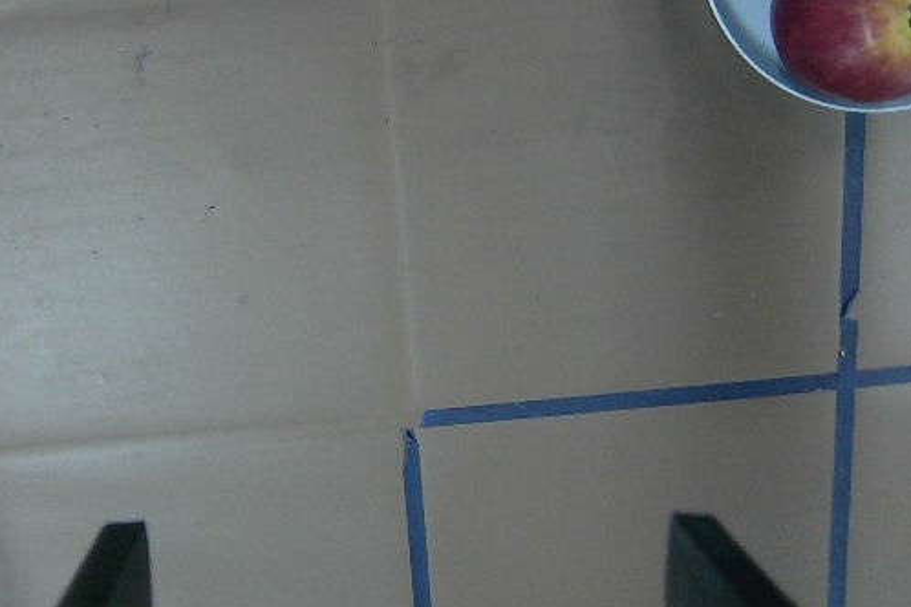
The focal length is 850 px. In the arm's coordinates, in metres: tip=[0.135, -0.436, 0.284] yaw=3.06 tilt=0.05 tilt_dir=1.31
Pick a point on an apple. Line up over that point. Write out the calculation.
Apple: at (846, 4)
Going straight down, the gripper lands at: (373, 259)
Gap right in the image ≈ 0.195 m
Gap up in the image ≈ 0.116 m
Image right, in the arm's axes = (cos(yaw), sin(yaw)) = (cos(3.06), sin(3.06)) = (-0.997, 0.082)
Image up, in the arm's axes = (-sin(yaw), cos(yaw)) = (-0.082, -0.997)
Move = gap right × image right + gap up × image up = 0.195 × (-0.997, 0.082) + 0.116 × (-0.082, -0.997) = (-0.204, -0.100) m
Target = tip + move = (0.135, -0.436) + (-0.204, -0.100) = (-0.069, -0.536) m
Distance to move = √((-0.204)² + (-0.100)²) = 0.227 m
Lined up before the move (within 0.02 m)? 0.227 ≥ 0.02, so no
